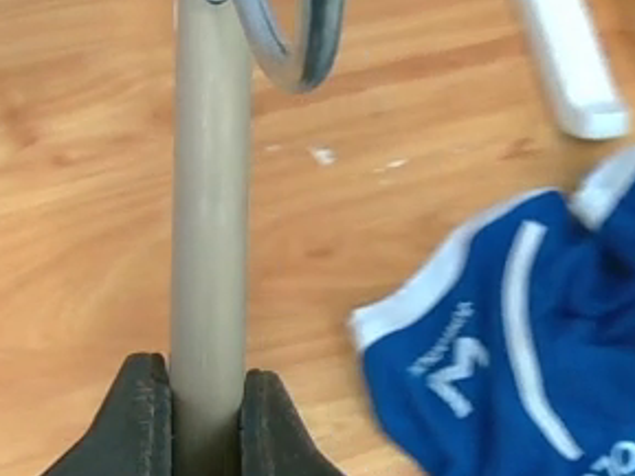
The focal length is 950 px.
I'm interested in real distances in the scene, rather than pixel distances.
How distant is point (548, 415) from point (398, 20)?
24.3 cm

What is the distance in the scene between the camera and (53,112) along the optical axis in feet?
1.66

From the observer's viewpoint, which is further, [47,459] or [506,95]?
[506,95]

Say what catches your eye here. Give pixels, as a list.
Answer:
- bare hanger (214,64)

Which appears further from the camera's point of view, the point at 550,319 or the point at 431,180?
the point at 431,180

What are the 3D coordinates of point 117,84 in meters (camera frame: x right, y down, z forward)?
(-0.111, -0.085, 0.518)

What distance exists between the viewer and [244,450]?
0.11 m

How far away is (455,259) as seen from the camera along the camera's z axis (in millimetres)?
519

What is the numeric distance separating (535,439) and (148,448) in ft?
1.31

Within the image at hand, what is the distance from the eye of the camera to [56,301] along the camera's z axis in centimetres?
47.3

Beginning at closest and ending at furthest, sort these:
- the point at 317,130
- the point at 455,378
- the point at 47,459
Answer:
1. the point at 47,459
2. the point at 455,378
3. the point at 317,130

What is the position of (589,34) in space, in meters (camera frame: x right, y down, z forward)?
(0.155, -0.118, 0.570)

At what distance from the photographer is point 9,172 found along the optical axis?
0.49 m

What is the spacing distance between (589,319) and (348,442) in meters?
0.14

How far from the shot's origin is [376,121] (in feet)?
1.79

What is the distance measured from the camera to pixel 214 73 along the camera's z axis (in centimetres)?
11.7

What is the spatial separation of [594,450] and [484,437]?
5.7 cm

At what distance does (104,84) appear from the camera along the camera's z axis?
1.694 ft
